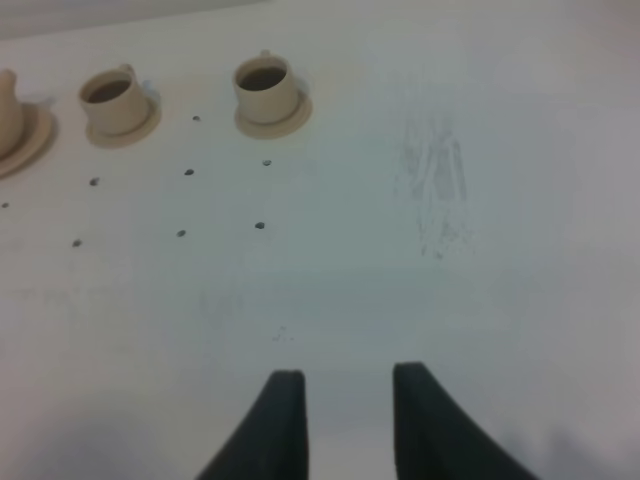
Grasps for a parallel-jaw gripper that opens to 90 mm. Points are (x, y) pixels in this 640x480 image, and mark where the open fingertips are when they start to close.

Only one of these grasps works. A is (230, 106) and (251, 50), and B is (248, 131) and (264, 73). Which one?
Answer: B

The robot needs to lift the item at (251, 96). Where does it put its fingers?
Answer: [[228, 111], [309, 87]]

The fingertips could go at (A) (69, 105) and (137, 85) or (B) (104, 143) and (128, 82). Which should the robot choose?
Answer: B

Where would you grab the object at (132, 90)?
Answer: [[80, 129], [158, 94]]

